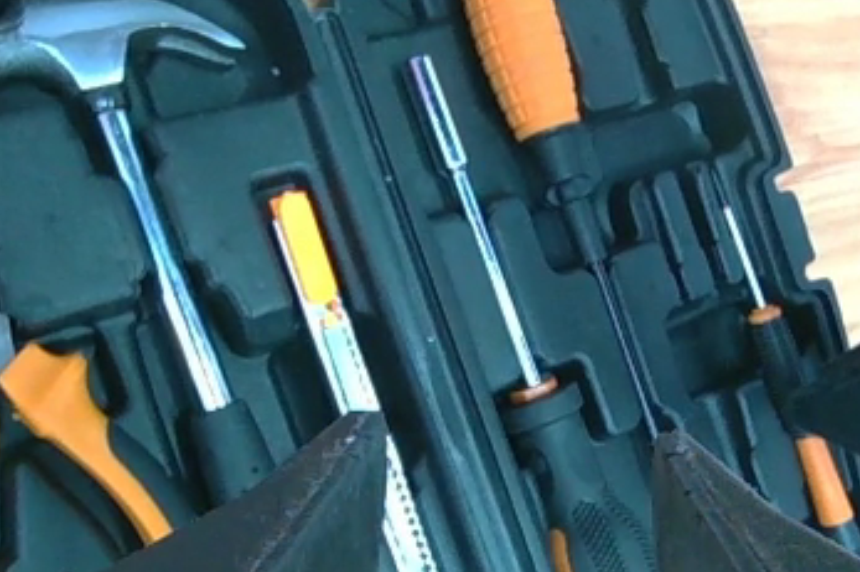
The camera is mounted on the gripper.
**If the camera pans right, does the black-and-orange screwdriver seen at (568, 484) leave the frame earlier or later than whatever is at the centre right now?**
later

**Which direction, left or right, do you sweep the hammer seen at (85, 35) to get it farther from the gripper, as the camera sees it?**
left

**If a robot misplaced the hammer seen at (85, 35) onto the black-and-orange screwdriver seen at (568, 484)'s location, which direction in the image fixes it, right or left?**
left

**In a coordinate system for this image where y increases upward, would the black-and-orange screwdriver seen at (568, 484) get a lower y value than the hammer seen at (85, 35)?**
yes

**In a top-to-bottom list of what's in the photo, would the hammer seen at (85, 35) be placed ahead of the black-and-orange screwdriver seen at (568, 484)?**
yes

